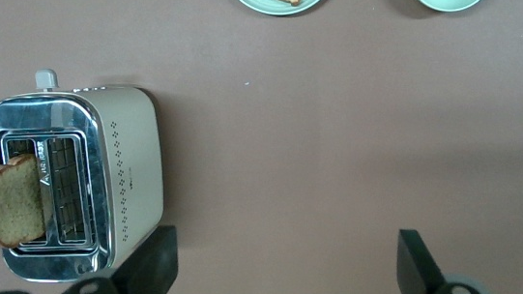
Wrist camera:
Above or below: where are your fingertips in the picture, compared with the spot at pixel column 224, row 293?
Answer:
above
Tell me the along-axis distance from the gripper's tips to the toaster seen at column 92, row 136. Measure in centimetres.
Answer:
30.5 centimetres
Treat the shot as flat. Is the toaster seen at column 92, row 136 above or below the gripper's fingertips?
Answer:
above
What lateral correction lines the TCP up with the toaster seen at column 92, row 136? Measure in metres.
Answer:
left 0.266 metres
